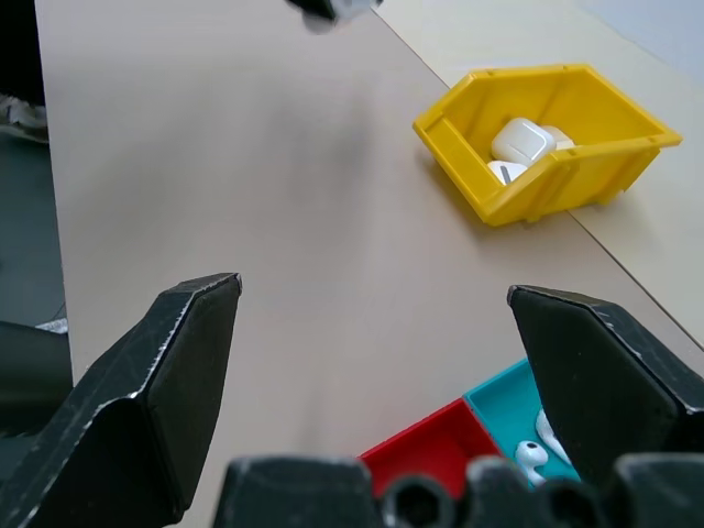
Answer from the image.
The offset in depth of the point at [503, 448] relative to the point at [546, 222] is -13 cm.
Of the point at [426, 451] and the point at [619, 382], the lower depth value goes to the point at [619, 382].
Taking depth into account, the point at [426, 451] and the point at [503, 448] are 4 cm apart.
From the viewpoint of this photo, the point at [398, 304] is 28 cm away.
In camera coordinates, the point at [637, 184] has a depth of 40 cm.
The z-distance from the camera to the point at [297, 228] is 31 cm.
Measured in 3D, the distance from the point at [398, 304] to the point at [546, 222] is 16 cm.
